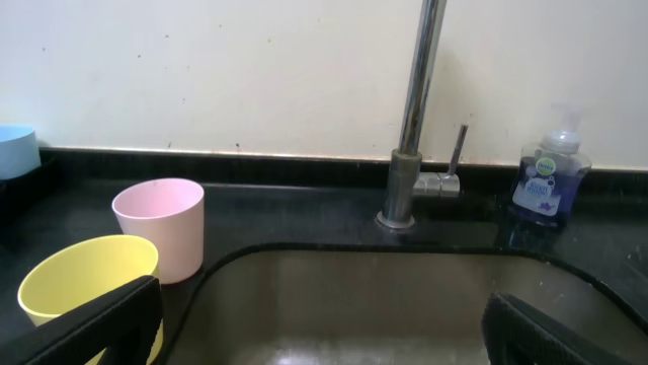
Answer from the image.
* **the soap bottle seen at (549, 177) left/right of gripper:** right
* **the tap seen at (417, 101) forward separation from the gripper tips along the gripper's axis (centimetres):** 24.0
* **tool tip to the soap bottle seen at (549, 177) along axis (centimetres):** 24.1
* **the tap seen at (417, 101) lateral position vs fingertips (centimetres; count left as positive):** -7.2
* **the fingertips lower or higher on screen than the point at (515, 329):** higher
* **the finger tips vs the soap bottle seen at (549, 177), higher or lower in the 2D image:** lower
